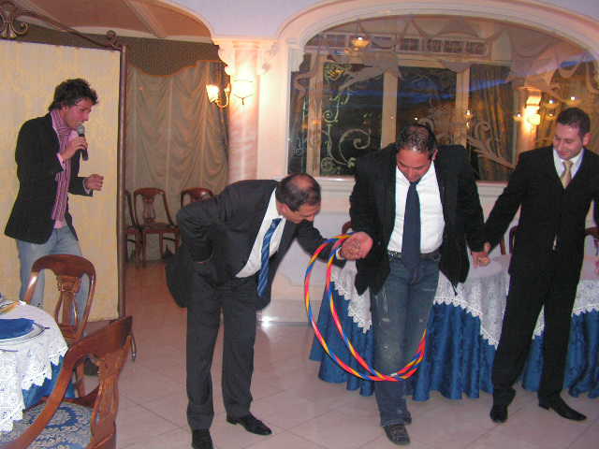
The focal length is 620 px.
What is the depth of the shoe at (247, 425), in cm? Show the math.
Edges: (227, 415), (269, 435)
Actual span across the view ≈ 25.0 cm
Span in pixels = √((269 − 227)² + (435 − 415)²) = 47 px
Distance from the camera = focal length × actual span ÷ span in pixels = 620 × 25.0 ÷ 47 = 329.8 cm
